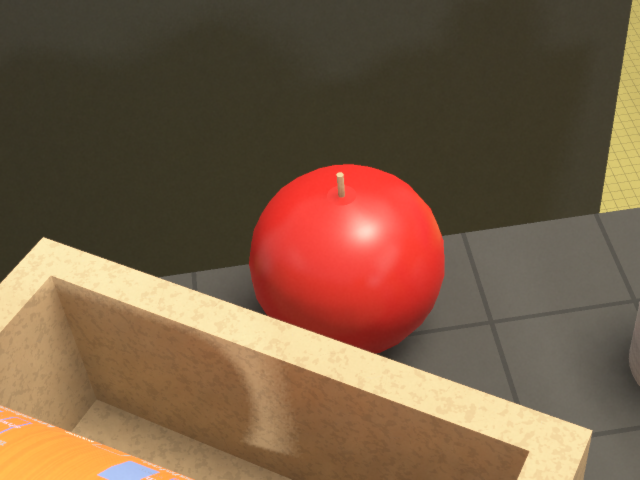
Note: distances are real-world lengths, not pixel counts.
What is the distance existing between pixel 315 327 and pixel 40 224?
0.505m

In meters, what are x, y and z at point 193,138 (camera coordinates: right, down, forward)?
(-0.094, -0.076, 0.810)

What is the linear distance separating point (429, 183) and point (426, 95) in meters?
0.090

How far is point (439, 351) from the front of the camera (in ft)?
1.420

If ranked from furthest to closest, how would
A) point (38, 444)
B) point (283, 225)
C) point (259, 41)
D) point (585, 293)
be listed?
point (259, 41)
point (585, 293)
point (283, 225)
point (38, 444)

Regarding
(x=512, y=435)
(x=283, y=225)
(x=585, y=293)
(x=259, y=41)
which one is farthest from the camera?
(x=259, y=41)

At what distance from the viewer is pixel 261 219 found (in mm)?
413

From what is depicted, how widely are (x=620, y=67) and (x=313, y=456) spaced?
537 millimetres

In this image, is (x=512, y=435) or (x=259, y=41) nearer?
(x=512, y=435)

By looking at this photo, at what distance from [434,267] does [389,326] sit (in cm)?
2.8

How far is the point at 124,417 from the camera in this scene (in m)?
0.418

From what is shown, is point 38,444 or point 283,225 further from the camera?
point 283,225

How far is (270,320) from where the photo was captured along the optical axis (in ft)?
1.155

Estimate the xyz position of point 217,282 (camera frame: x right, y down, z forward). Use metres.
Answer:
(-0.044, 0.018, 0.468)

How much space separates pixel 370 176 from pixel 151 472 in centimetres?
17.0

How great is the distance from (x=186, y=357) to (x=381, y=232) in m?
0.083

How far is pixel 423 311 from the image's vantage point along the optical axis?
40.6 cm

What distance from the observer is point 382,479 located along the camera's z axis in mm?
362

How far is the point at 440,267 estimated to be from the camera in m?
0.409

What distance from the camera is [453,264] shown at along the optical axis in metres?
0.465

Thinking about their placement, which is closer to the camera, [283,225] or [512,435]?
[512,435]

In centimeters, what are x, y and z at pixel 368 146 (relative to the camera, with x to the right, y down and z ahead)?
(3.7, -7.2, 83.8)

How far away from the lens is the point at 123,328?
0.375 meters
